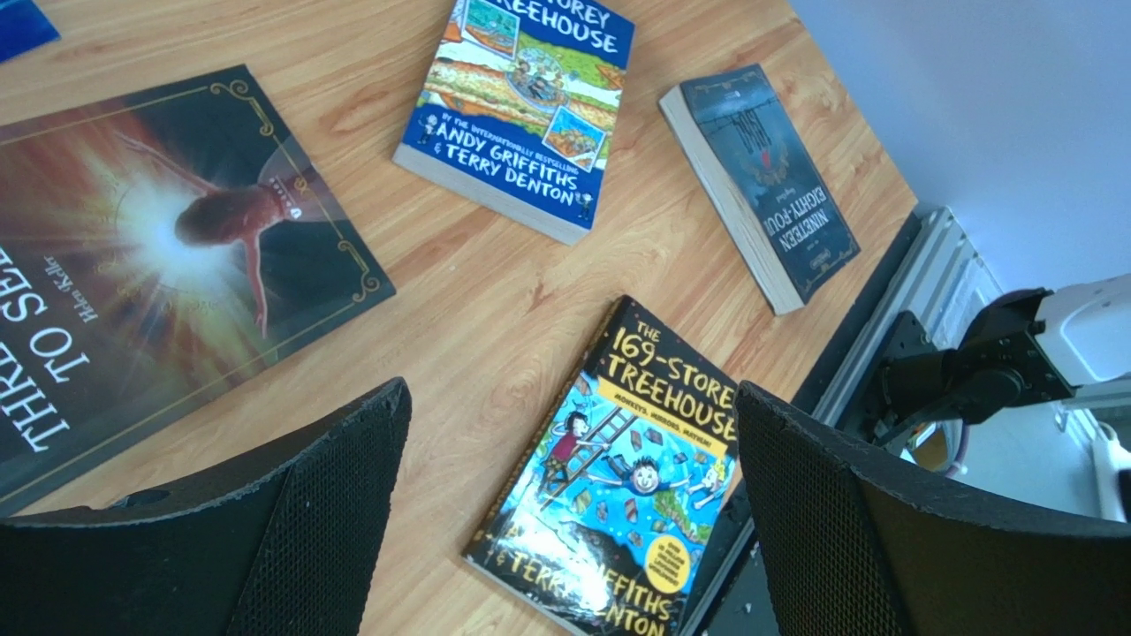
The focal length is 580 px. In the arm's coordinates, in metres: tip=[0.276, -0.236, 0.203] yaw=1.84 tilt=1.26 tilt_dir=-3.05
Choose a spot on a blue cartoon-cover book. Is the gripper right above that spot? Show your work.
Blue cartoon-cover book: pixel (590, 537)
Going straight down, the gripper lands at: (403, 460)
Error right in the picture ≈ 0.109 m
Error up in the picture ≈ -0.038 m
Picture right, in the arm's axes = (cos(yaw), sin(yaw)) = (cos(1.84), sin(1.84)) = (-0.266, 0.964)
Picture up, in the arm's axes = (-sin(yaw), cos(yaw)) = (-0.964, -0.266)
Move = error right × picture right + error up × picture up = 0.109 × (-0.266, 0.964) + (-0.038) × (-0.964, -0.266) = (0.008, 0.115) m
Goal = tip + move = (0.276, -0.236) + (0.008, 0.115) = (0.284, -0.121) m
Length of the move = √(0.008² + 0.115²) = 0.115 m
Lined up (within 0.02 m)? 0.115 ≥ 0.02, so no
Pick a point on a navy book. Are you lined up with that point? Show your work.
Navy book: pixel (728, 117)
Going straight down, the gripper lands at: (403, 460)
Error right in the picture ≈ 0.243 m
Error up in the picture ≈ 0.302 m
Picture right, in the arm's axes = (cos(yaw), sin(yaw)) = (cos(1.84), sin(1.84)) = (-0.266, 0.964)
Picture up, in the arm's axes = (-sin(yaw), cos(yaw)) = (-0.964, -0.266)
Move = error right × picture right + error up × picture up = 0.243 × (-0.266, 0.964) + 0.302 × (-0.964, -0.266) = (-0.356, 0.154) m
Goal = tip + move = (0.276, -0.236) + (-0.356, 0.154) = (-0.080, -0.082) m
Length of the move = √((-0.356)² + 0.154²) = 0.388 m
Lined up (within 0.02 m)? 0.388 ≥ 0.02, so no
